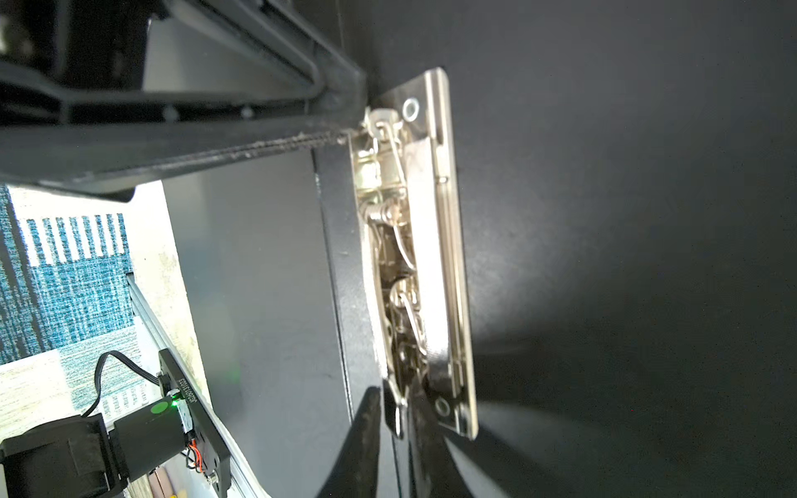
**If the end effector wanted to touch the metal clip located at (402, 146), how should it shift along each of its own axes?**
right: 0.004 m, up: 0.074 m, forward: 0.028 m

